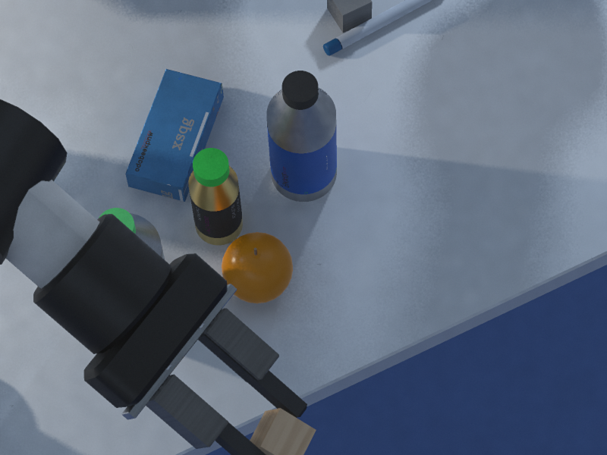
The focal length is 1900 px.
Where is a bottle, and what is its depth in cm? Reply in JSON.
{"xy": [302, 139], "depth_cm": 158.8}
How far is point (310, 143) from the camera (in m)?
1.591
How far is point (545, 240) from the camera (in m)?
1.668
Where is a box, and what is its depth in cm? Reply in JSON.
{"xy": [174, 134], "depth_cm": 169.0}
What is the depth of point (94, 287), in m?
1.152
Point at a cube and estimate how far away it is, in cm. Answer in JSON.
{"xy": [281, 434], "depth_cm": 120.3}
